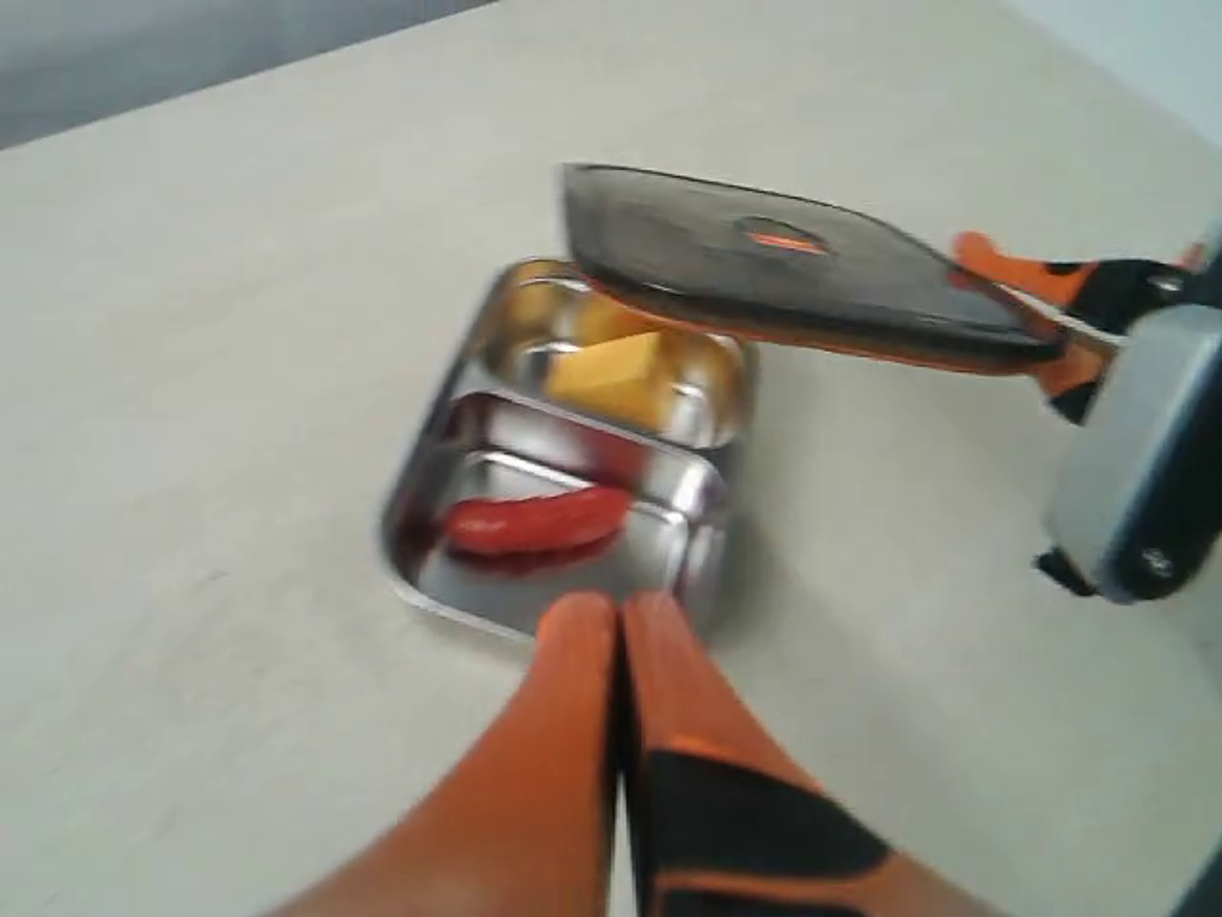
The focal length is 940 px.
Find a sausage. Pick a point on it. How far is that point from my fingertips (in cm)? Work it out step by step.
Where the fingertips would meet: pixel (621, 665), depth ≈ 12.0 cm
Sausage: pixel (583, 516), depth ≈ 46.9 cm
Forward = object depth − fingertip depth = 46.9 − 12.0 = 34.9 cm
Right of the fingertips ≈ -1.4 cm
Down from the fingertips ≈ 1.9 cm
Total distance = √(forward² + right² + down²) = √(34.9² + (-1.4)² + 1.9²) = 35.0 cm
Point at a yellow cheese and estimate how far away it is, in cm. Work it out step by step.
Location: (617, 381)
Edge pixels: (565, 353), (669, 385)
Size in pixels = √((669 − 565)² + (385 − 353)²) = 109 px
True size ≈ 6.2 cm
Depth = focal length × true size ÷ size in pixels = 940 × 6.2 ÷ 109 = 53.5 cm
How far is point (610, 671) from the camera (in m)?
0.10
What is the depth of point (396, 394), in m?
0.53
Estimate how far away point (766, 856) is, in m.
0.06
